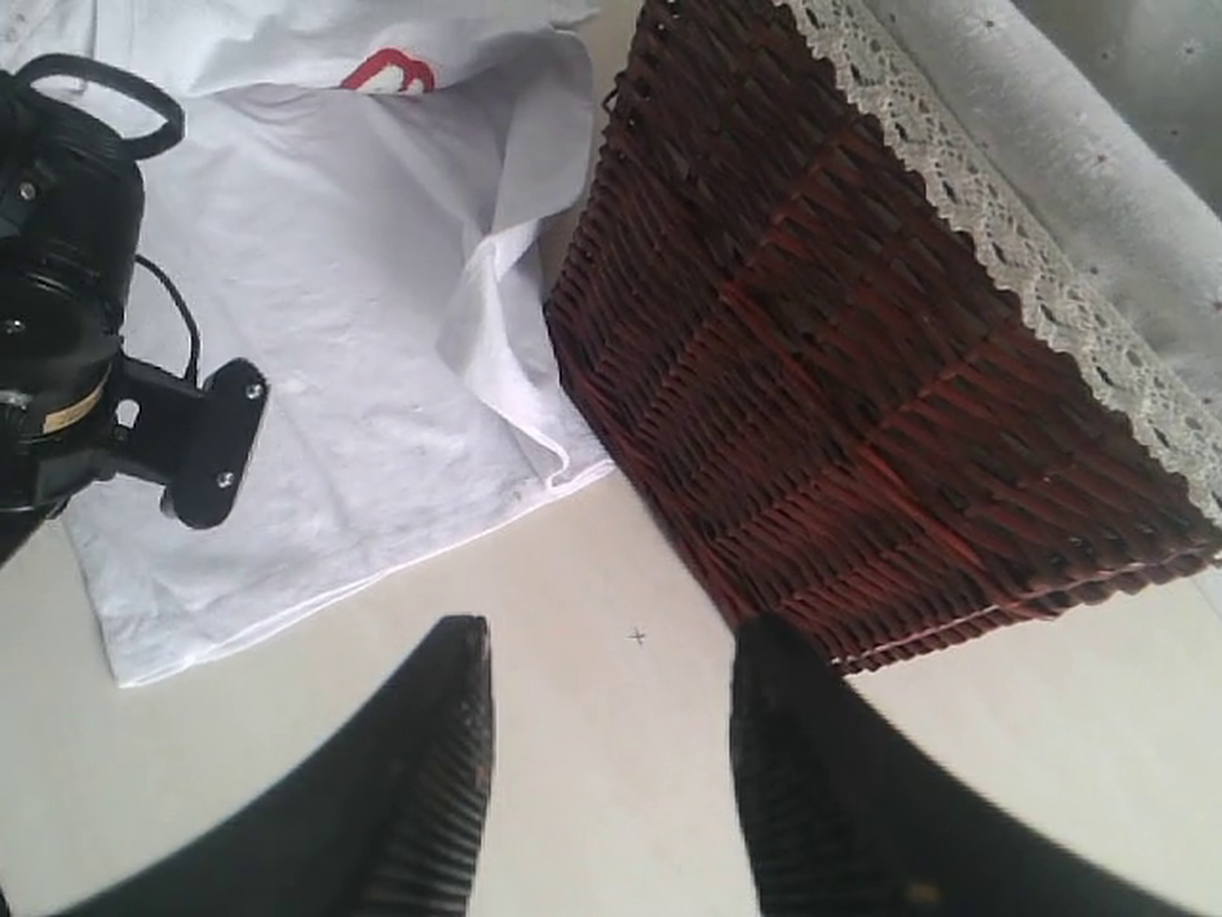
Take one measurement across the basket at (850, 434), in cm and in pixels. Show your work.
True size ≈ 27.7 cm
Opposite edges: (605, 133), (1016, 622)
Apparent size = √((1016 − 605)² + (622 − 133)²) = 639 px
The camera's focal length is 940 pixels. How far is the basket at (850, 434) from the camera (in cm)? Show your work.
Depth = focal length × true size / apparent size = 940 × 27.7 / 639 = 40.7 cm
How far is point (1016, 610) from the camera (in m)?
0.372
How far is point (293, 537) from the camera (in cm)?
50.3
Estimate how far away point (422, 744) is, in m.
0.085
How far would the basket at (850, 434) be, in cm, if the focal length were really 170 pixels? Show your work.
Depth = focal length × true size / apparent size = 170 × 27.7 / 639 = 7.4 cm
